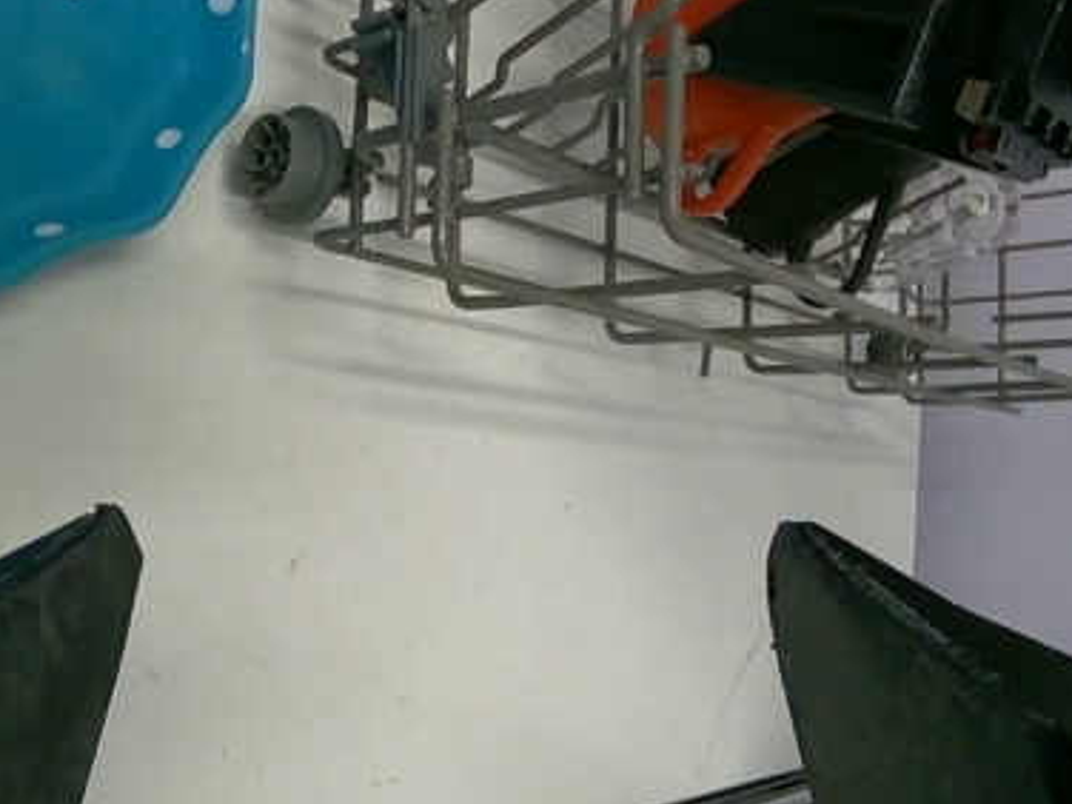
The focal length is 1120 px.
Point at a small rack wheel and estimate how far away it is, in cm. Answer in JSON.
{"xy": [297, 163], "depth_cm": 32.2}
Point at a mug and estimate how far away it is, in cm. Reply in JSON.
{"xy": [734, 121], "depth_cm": 34.8}
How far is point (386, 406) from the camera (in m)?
0.398
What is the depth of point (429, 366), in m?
0.415
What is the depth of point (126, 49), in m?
0.309
